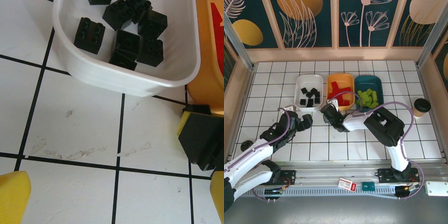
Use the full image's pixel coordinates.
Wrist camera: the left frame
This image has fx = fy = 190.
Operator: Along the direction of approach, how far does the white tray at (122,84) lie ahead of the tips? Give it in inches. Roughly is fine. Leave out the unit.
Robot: 5
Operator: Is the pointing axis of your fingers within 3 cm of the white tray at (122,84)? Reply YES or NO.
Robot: YES
